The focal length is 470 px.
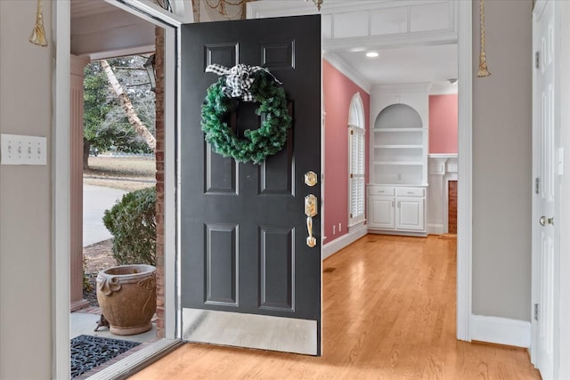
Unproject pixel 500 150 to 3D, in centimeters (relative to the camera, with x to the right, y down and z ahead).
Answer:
(144, -26, 312)

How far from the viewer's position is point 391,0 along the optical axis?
3367mm

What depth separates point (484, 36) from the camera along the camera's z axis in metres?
3.13

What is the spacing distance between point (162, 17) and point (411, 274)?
12.8ft

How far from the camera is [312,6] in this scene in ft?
11.6

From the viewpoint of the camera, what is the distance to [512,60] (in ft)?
10.1

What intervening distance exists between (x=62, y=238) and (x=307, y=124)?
1.51 metres

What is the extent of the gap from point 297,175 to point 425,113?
6480 millimetres

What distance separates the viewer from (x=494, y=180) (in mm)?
3143

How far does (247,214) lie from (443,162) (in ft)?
21.9

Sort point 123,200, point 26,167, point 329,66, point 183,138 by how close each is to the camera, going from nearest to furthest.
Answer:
1. point 26,167
2. point 183,138
3. point 123,200
4. point 329,66

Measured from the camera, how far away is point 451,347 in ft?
10.2

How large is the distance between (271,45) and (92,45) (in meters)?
2.28

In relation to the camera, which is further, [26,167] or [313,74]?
[313,74]

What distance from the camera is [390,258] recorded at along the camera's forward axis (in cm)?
643

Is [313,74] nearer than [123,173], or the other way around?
[313,74]

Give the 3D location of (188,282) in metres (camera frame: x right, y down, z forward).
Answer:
(-0.65, 0.62, 3.15)

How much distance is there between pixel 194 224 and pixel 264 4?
181cm

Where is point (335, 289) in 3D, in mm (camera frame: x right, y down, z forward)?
(510, 1012, 4762)

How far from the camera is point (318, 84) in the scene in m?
2.88

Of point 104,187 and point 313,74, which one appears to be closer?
point 313,74

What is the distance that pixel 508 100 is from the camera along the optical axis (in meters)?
3.09

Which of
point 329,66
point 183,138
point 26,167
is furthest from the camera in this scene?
point 329,66
